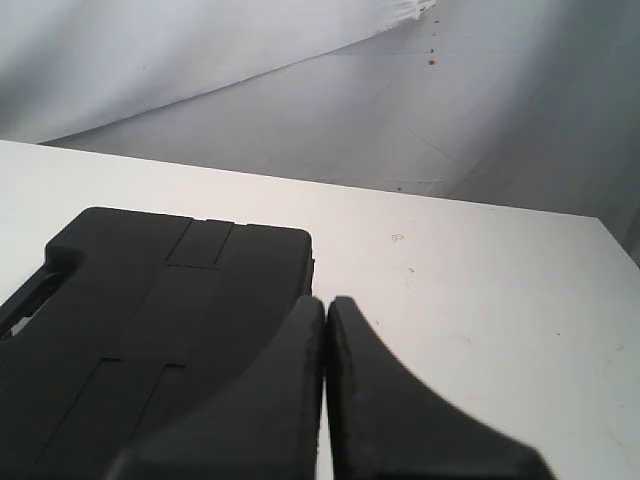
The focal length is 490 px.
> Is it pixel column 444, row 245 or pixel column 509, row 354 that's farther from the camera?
pixel column 444, row 245
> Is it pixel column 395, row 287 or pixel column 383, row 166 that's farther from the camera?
pixel column 383, row 166
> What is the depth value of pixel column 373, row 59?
93 cm
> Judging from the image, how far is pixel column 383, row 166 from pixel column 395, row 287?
55 cm
